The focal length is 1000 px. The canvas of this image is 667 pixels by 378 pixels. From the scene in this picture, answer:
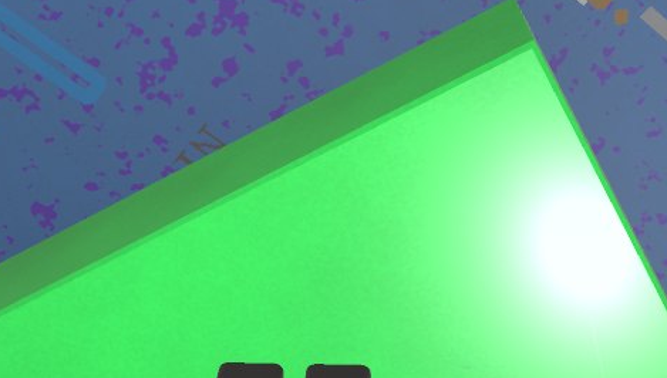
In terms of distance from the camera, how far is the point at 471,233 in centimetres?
15.9

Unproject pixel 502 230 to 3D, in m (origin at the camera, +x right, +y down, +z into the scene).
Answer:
(0.027, 0.007, 0.159)

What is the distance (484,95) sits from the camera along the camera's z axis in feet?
0.49

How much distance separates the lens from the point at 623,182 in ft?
0.59

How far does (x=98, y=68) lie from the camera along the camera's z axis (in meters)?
0.17

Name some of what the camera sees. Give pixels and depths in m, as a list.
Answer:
- box (296, 263): 0.163 m

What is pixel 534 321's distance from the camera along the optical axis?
0.17 m

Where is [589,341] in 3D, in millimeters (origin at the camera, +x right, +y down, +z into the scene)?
(43, 26, 168)

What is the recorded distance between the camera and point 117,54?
0.569 feet

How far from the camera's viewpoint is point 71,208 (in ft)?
0.62

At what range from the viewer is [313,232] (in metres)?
0.16

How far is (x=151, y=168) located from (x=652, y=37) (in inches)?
3.61
